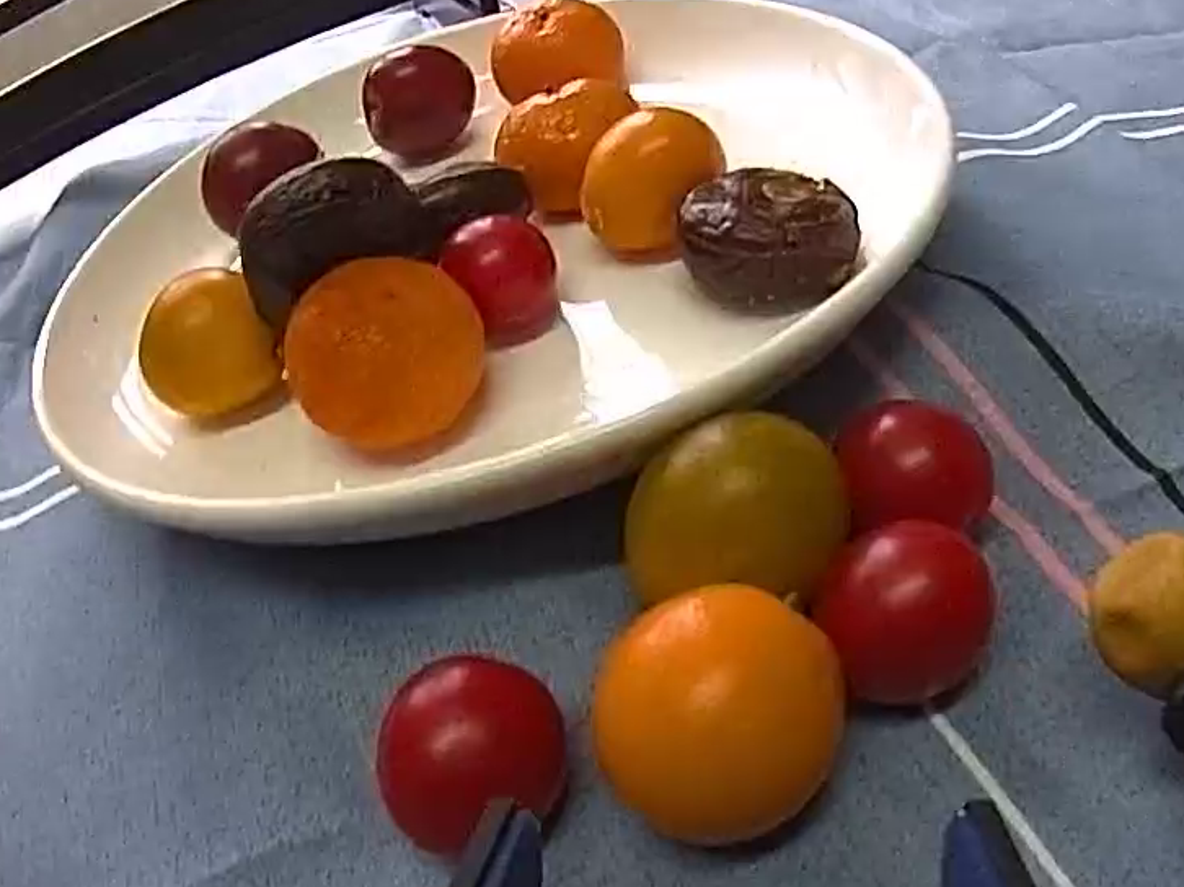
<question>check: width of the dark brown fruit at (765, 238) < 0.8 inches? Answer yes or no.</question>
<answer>No.</answer>
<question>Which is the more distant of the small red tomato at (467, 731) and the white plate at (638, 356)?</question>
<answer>The white plate.</answer>
